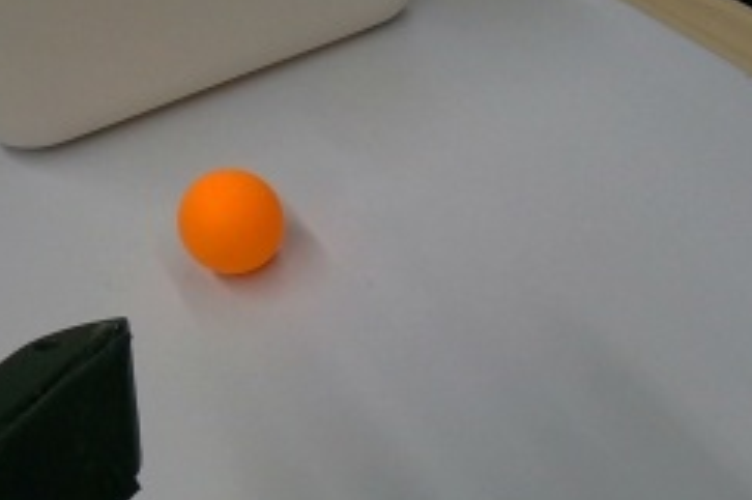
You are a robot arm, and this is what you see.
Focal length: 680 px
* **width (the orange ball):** 39 millimeters.
